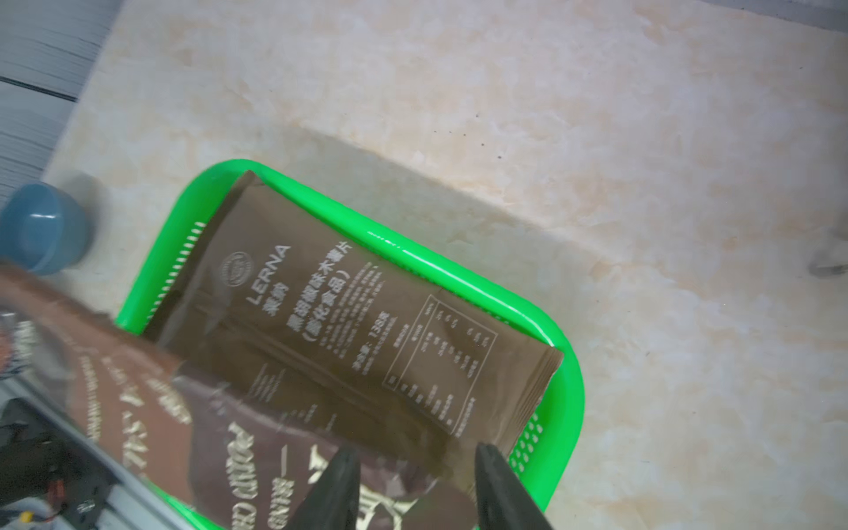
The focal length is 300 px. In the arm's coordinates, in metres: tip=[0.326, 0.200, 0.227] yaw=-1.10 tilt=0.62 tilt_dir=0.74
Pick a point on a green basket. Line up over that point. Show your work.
Green basket: at (543, 449)
Where the gripper would land: (450, 383)
Gap right in the image ~ 0.063 m
Gap up in the image ~ -0.041 m
Image right, in the arm's axes = (cos(yaw), sin(yaw)) = (cos(-1.10), sin(-1.10)) = (0.454, -0.891)
Image up, in the arm's axes = (-sin(yaw), cos(yaw)) = (0.891, 0.454)
Move = gap right * image right + gap up * image up = 0.063 * (0.454, -0.891) + (-0.041) * (0.891, 0.454) = (-0.008, -0.075) m
Target = tip + move = (0.326, 0.200) + (-0.008, -0.075) = (0.318, 0.125) m
Length of the move = sqrt((-0.008)**2 + (-0.075)**2) = 0.075 m
Already lined up (within 0.02 m)? 0.075 >= 0.02, so no
